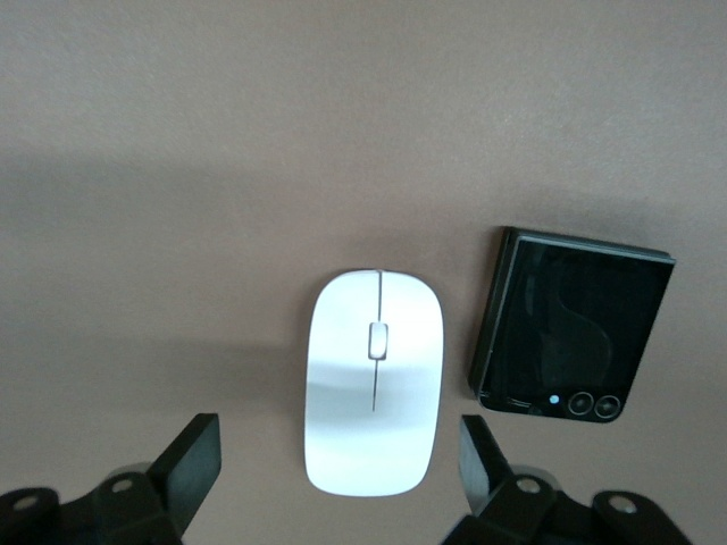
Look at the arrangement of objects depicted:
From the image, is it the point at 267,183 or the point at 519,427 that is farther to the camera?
the point at 519,427

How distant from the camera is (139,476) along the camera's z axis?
11.1 cm

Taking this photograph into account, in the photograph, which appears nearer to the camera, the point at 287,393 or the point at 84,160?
the point at 84,160

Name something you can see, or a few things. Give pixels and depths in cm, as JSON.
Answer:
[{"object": "mouse", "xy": [374, 397], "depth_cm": 18.4}]

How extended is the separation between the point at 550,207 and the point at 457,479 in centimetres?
14.1

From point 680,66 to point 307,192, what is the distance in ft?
0.53

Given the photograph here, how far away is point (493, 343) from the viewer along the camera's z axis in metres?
0.19

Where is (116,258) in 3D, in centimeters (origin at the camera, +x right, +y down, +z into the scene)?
(-10.7, -0.8, 18.6)

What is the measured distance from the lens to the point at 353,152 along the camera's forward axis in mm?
181

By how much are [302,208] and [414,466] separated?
0.407 feet

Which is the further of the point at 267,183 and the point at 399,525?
the point at 399,525

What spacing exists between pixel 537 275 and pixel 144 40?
18.1 centimetres

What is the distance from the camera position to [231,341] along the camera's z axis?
0.20 meters

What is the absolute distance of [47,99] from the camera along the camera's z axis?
170 millimetres

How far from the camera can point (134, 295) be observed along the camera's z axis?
7.51 inches

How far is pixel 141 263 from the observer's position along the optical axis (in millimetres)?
188

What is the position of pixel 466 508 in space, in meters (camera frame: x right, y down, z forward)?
(0.051, 0.119, 0.226)

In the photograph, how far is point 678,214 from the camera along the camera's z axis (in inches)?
7.68
